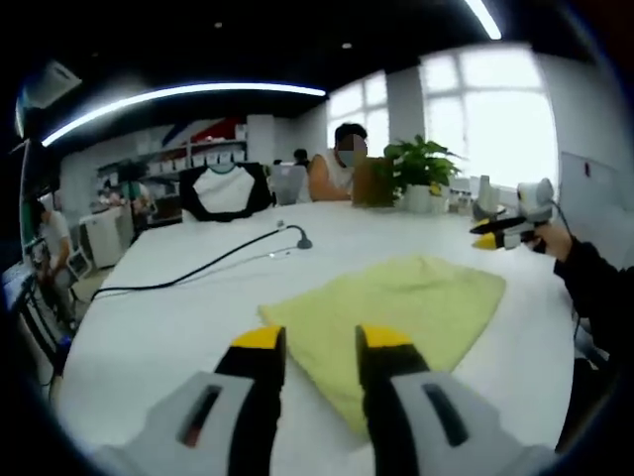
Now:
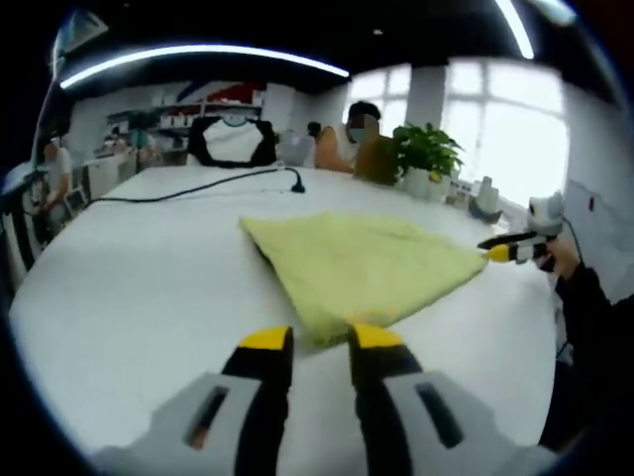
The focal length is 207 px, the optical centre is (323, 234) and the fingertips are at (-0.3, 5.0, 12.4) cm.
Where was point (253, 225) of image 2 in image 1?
[271, 311]
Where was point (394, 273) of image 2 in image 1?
[423, 338]
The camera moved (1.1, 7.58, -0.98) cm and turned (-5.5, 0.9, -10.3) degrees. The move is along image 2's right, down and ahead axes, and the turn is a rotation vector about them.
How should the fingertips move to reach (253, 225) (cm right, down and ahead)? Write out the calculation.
Match in image 1: (271, 311)
Lens distortion: too large to triangulate
Depth by eye ~ 26.2 cm
Right of the camera ~ -9.2 cm
Down from the camera ~ -1.2 cm
From the fingertips = (right, down, depth) - fingertips = (-9.2, -1.2, 26.2) - (-0.3, 5.0, 12.4) = (-8.9, -6.2, 13.8) cm
Would the fingertips close on that exact spot? no
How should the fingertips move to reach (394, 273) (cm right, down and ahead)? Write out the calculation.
Match in image 1: (423, 338)
Lens distortion: too large to triangulate
Depth by eye ~ 22.0 cm
Right of the camera ~ 8.0 cm
Down from the camera ~ 4.3 cm
From the fingertips = (right, down, depth) - fingertips = (8.0, 4.3, 22.0) - (-0.3, 5.0, 12.4) = (8.3, -0.7, 9.6) cm
Would the fingertips close on that exact spot? no
